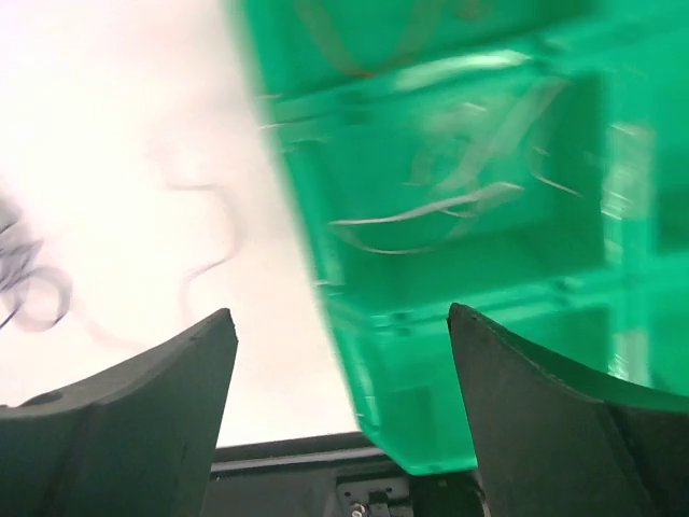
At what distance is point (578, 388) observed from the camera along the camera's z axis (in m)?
0.07

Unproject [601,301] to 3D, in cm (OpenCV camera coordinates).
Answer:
(13.9, 2.0, 22.7)

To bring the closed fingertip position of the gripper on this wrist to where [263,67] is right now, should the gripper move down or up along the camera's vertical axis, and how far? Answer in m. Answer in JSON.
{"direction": "up", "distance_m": 0.125}

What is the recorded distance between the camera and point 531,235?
0.28 meters

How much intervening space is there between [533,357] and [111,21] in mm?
305

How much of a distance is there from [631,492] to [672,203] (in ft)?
0.91

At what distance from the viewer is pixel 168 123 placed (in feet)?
0.93

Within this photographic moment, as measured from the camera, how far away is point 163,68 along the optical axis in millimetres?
269

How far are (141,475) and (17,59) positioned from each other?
1.026ft

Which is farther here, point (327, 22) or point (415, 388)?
point (415, 388)

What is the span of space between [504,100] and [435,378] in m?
0.21

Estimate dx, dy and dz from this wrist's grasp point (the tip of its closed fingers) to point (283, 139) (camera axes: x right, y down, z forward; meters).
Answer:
(-0.033, -0.087, 0.086)

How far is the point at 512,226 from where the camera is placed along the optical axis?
289mm

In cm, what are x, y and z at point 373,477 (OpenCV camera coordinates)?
(2.6, 20.4, 39.9)

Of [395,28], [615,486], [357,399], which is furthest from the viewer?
[357,399]

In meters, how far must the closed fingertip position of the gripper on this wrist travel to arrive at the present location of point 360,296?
0.11

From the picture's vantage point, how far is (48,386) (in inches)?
15.07

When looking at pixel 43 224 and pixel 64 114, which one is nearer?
pixel 64 114

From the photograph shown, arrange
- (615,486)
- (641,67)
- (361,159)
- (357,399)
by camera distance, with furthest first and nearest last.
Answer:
(357,399) → (361,159) → (641,67) → (615,486)

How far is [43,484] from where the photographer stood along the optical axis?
58 mm

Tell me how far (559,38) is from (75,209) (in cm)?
32.8

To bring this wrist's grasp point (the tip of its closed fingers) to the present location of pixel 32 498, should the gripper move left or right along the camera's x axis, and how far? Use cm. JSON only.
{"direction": "left", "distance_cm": 4.1}

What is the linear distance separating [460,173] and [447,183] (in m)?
0.01

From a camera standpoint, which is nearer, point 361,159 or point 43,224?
point 361,159

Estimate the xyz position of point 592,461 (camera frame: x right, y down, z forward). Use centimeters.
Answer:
(3.8, 3.0, 6.4)

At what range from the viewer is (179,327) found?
0.35 meters

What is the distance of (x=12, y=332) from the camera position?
362 mm
